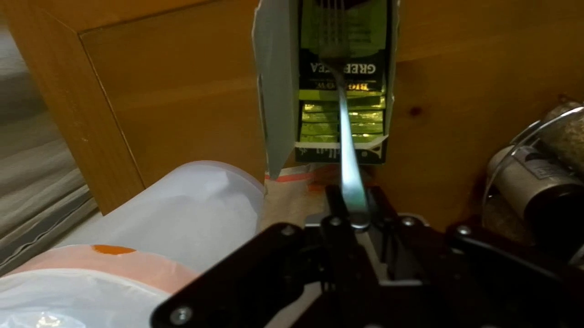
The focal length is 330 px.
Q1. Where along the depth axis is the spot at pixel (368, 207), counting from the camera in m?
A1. 0.156 m

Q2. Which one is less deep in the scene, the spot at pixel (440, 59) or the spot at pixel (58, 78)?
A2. The spot at pixel (440, 59)

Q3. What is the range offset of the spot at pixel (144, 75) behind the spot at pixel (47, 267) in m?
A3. 0.140 m

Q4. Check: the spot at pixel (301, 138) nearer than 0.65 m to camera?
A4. Yes

